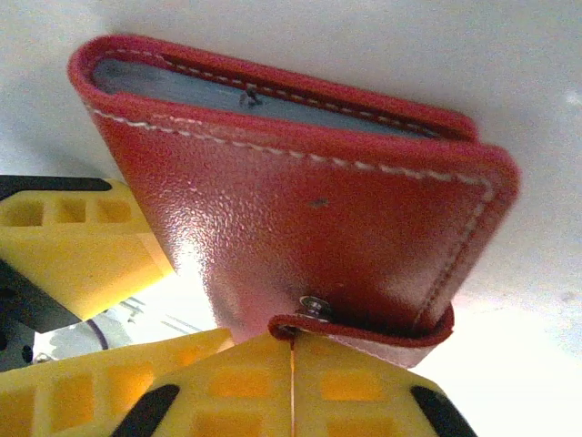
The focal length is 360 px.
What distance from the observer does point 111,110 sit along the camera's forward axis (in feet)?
0.197

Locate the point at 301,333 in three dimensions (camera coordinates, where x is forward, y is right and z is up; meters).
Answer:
(0.086, 0.003, -0.028)

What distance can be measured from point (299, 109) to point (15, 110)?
0.361 feet

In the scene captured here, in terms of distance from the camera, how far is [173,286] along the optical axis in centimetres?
19.6

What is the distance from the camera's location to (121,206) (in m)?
0.120

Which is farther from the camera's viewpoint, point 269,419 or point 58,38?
point 58,38

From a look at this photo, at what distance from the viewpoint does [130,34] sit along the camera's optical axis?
70 millimetres

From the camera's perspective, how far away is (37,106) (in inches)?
4.31

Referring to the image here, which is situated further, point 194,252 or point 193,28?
point 194,252

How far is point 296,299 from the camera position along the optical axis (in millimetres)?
87

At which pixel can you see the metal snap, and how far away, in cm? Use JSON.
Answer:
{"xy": [311, 305], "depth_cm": 8.5}

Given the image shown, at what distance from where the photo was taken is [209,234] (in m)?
0.080

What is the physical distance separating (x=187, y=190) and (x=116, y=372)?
0.048 m

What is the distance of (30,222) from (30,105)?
0.037 metres

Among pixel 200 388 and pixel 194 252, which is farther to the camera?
pixel 194 252

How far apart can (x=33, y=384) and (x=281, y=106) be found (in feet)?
0.255

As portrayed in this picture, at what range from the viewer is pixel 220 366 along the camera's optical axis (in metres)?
0.071

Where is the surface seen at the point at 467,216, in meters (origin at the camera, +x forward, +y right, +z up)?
(0.053, 0.027, 0.000)
